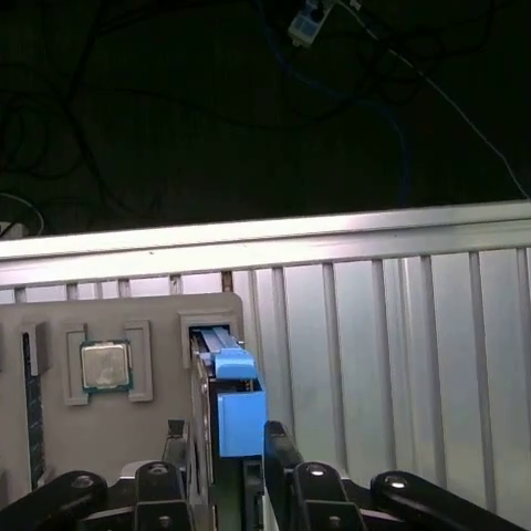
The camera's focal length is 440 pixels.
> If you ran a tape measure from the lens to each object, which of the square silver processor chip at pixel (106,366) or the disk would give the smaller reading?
The disk.
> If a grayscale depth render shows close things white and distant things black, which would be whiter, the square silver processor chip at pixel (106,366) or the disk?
The disk.
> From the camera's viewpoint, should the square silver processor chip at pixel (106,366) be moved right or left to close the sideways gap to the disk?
Right.
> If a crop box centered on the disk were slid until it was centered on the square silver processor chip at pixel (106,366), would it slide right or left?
Left.
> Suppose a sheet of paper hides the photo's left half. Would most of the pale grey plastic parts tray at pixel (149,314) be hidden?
Yes.
